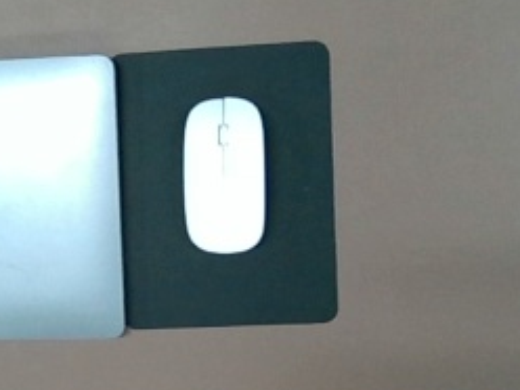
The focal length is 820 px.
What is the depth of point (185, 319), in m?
0.624
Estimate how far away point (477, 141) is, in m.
0.591
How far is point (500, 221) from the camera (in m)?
0.596
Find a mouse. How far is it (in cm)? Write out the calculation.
Location: (225, 128)
Edge pixels: (224, 97), (224, 252)
Span in the image = 252 - 97 = 155 px
Real span ≈ 11.4 cm
Distance = focal length · real span / span in the image = 820 · 11.4 / 155 = 60.3 cm
